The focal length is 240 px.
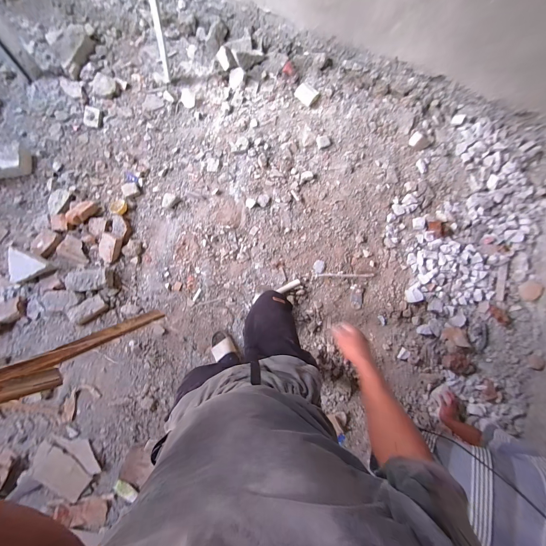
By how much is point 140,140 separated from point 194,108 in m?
0.358

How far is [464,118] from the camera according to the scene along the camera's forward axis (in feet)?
5.391

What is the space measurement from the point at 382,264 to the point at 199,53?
1.653m

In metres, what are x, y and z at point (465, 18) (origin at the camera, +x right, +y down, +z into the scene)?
(0.998, -1.323, 1.267)

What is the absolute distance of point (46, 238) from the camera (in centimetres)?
120.8

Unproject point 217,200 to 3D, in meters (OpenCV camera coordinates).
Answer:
(-0.305, -0.398, 1.338)

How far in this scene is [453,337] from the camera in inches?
54.91

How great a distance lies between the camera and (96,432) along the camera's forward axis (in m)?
1.120

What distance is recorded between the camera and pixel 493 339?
4.716 feet

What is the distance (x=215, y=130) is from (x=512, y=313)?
211.2 cm

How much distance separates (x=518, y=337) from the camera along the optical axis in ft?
4.796

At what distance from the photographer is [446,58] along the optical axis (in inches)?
56.81

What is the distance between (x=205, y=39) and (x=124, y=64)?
495 mm

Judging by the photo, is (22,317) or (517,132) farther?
(517,132)

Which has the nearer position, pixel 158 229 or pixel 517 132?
pixel 158 229

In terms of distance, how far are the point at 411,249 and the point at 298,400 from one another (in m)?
1.369

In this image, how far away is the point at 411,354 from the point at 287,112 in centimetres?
158.3

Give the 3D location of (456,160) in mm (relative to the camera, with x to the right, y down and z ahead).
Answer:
(1205, -737, 1604)

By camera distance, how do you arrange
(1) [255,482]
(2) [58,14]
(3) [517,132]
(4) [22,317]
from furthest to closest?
(3) [517,132] → (2) [58,14] → (4) [22,317] → (1) [255,482]

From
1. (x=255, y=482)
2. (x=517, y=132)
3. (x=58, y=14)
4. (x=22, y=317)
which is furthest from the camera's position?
(x=517, y=132)

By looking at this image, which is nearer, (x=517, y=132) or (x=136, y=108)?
(x=136, y=108)

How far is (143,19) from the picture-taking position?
4.646 feet

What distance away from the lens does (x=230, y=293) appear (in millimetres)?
1307
